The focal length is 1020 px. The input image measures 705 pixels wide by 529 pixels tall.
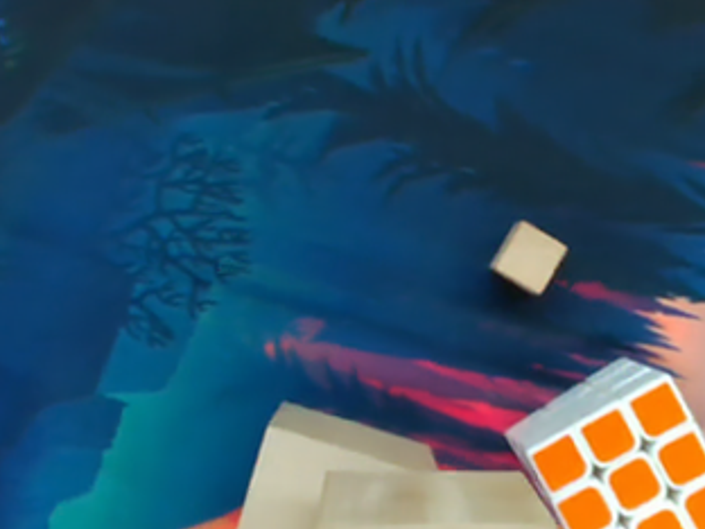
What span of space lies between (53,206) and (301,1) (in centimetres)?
12.0

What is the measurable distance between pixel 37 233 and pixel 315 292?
105 millimetres

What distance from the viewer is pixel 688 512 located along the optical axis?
330 millimetres

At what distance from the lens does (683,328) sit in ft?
1.264

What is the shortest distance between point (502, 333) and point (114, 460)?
0.154m

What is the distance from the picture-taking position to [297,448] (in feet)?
1.082

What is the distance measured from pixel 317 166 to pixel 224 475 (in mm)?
122

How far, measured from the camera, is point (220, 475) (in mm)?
390

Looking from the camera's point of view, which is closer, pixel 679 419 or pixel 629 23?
pixel 679 419

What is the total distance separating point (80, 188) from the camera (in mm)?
392

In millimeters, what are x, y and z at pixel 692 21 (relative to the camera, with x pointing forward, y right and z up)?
(386, 130, 93)

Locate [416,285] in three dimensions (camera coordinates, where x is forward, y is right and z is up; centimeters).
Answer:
(38.8, 2.5, -0.8)

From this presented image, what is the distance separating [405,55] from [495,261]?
0.282 ft

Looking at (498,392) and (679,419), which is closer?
(679,419)

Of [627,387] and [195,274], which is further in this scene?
[195,274]

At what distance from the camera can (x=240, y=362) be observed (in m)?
0.390

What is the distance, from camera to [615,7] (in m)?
0.387

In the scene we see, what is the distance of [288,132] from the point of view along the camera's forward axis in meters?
0.390

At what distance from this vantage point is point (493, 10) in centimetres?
38.8

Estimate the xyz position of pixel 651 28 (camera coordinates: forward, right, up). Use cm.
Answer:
(38.7, 11.5, 9.1)

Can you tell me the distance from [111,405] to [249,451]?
0.054m
